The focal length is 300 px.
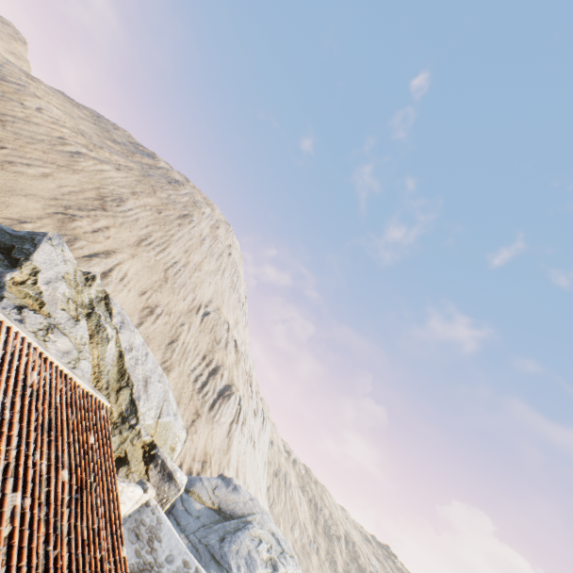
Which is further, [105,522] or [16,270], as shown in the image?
[16,270]

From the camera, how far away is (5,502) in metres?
4.16

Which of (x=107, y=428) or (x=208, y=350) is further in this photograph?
(x=208, y=350)

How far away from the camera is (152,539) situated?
38.1ft

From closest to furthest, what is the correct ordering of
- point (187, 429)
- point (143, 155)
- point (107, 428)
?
point (107, 428) < point (187, 429) < point (143, 155)

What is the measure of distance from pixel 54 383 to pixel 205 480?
14.4 meters

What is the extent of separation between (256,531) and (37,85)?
71.0 metres

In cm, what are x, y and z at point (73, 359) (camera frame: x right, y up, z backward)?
(-884, -300, -1239)

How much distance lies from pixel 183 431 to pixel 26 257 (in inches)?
511

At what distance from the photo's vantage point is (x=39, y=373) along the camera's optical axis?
6.22m

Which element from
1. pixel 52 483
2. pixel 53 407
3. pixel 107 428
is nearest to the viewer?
pixel 52 483

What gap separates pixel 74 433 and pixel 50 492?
1.58 meters

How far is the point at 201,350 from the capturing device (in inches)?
1790

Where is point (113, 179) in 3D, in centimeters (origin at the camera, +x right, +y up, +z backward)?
(-2767, 1696, -4764)

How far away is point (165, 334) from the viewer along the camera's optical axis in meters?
39.8

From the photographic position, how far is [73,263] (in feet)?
53.4

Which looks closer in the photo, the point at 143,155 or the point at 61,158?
the point at 61,158

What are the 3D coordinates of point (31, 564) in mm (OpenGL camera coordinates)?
(-3476, -3773, -4102)

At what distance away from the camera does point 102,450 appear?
7.27 meters

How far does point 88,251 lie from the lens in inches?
1321

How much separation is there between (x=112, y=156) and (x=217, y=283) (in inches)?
1181

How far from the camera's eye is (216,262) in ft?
223

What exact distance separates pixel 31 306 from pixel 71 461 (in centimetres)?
925
